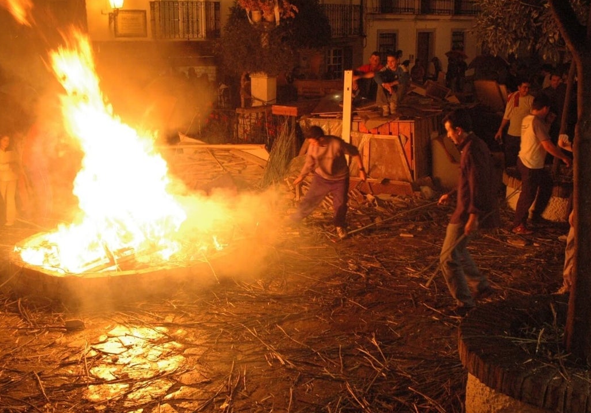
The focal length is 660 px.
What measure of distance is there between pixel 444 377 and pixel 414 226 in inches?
199

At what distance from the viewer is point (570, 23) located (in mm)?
4245

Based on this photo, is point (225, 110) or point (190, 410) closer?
point (190, 410)

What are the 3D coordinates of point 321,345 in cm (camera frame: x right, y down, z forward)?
(25, 135, 641)

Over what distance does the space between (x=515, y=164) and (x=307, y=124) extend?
418cm

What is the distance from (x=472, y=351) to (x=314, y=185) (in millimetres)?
5663

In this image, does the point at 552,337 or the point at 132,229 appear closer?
the point at 552,337

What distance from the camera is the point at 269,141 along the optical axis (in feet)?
50.2

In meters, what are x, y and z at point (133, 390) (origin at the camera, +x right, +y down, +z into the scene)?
(-1.38, 1.57, 5.63)

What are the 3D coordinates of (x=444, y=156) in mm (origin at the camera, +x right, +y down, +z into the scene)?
(2828, -948, 12538)

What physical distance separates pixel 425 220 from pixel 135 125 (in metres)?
10.3

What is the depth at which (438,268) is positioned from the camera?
25.0 ft

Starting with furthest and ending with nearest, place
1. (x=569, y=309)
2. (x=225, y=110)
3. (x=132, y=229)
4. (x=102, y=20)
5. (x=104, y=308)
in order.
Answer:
(x=102, y=20) → (x=225, y=110) → (x=132, y=229) → (x=104, y=308) → (x=569, y=309)

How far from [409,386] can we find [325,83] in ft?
47.6

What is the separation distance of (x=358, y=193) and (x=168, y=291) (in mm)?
5467

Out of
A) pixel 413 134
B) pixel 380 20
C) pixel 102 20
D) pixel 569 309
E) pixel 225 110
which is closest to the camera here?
pixel 569 309

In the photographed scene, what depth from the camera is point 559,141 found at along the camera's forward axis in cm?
910

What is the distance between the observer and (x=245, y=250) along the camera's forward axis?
27.9ft

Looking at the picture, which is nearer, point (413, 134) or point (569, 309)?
point (569, 309)

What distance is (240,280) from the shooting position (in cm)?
811

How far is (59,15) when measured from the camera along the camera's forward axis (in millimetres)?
21665

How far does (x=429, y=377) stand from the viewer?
5.62 metres

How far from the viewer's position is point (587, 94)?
424 centimetres
